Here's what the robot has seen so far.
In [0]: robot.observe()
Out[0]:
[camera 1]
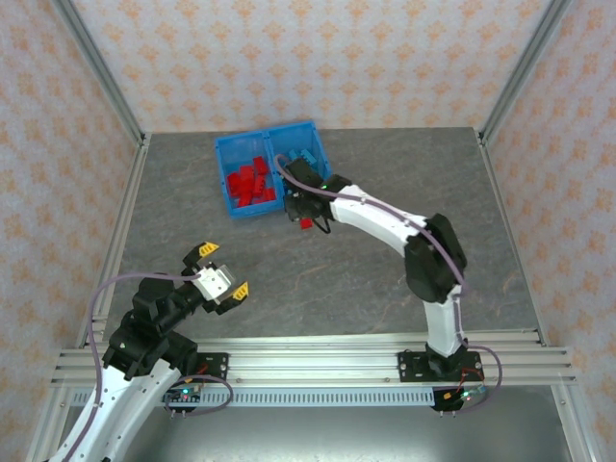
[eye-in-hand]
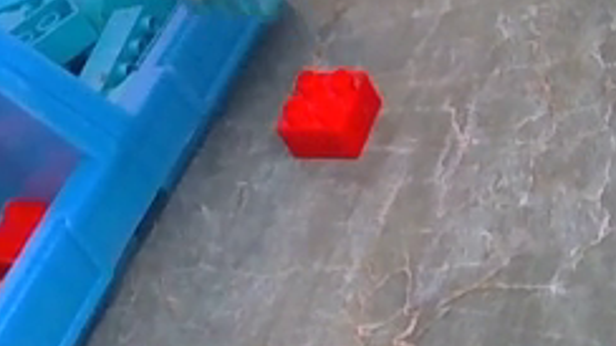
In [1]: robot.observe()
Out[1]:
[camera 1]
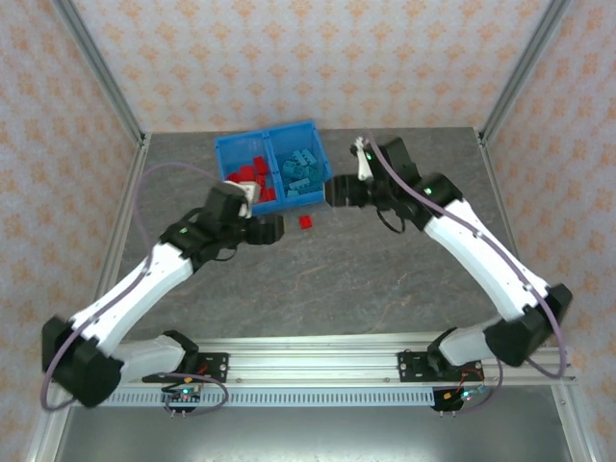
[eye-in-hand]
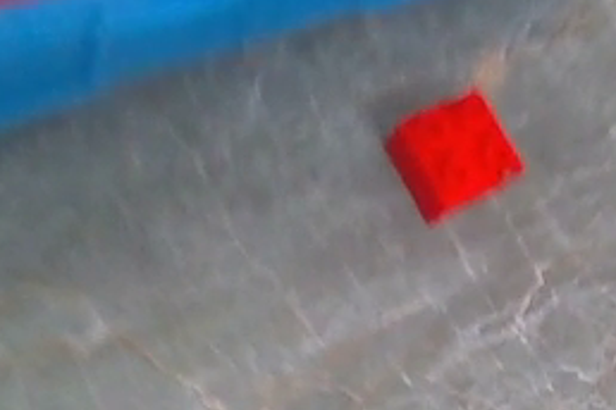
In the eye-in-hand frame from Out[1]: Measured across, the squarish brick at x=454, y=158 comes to 0.04 meters.
